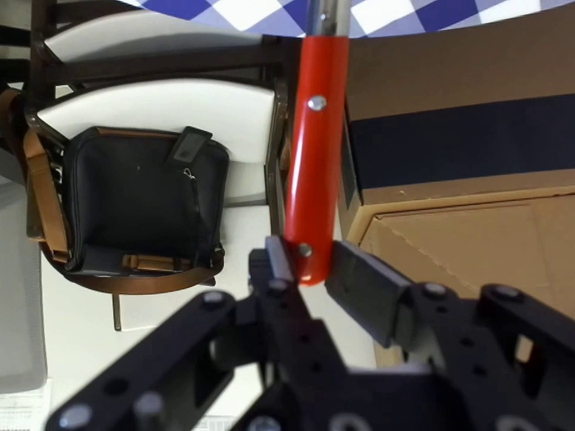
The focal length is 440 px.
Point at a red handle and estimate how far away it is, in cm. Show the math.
Location: (317, 130)
Endpoints: (303, 284), (327, 36)
Apparent size = √((327 − 303)² + (284 − 36)²) = 249 px
True size ≈ 8.8 cm
Distance from the camera = focal length × true size / apparent size = 440 × 8.8 / 249 = 15.6 cm
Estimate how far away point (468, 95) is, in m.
0.91
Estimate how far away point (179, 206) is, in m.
1.07
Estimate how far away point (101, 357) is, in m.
1.33
